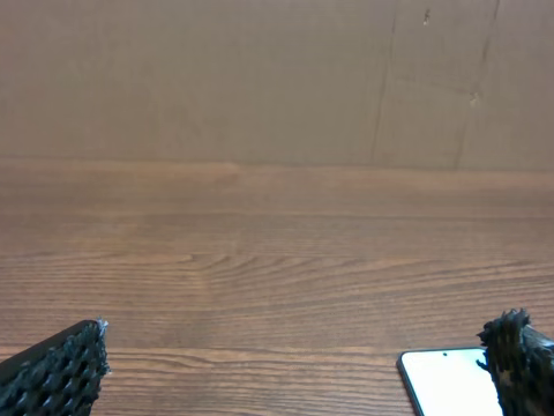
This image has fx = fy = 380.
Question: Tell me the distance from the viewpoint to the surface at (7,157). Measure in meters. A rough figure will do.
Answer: About 0.62 m from the camera.

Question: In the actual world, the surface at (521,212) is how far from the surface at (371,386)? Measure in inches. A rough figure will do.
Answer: Estimated: 15 in.

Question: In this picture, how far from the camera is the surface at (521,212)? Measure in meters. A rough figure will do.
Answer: Maybe 0.50 m.

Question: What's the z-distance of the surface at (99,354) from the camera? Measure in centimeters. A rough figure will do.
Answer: I'd say 9 cm.

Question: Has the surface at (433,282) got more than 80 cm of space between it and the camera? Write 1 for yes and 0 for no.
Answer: 0

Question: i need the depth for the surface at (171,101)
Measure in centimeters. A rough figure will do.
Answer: About 58 cm.

